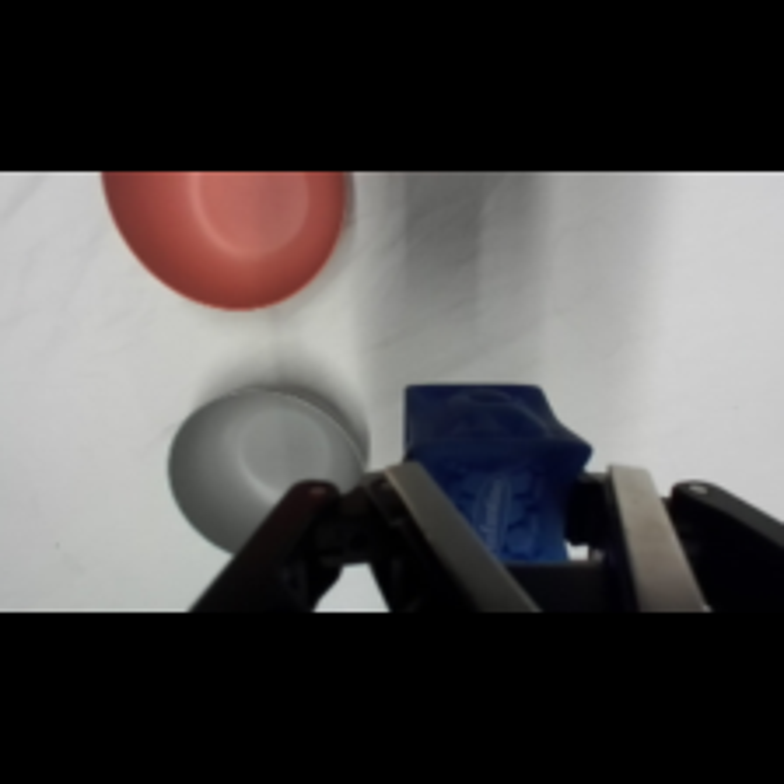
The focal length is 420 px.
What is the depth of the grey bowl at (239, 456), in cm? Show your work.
Actual span ≈ 15.4 cm
Edges: (181, 500), (331, 418)
Span in pixels = √((331 - 181)² + (500 - 418)²) = 171 px
Distance = focal length × actual span / span in pixels = 420 × 15.4 / 171 = 37.8 cm
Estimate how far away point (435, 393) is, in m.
0.153
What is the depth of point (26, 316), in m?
0.384
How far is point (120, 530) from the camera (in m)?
0.456
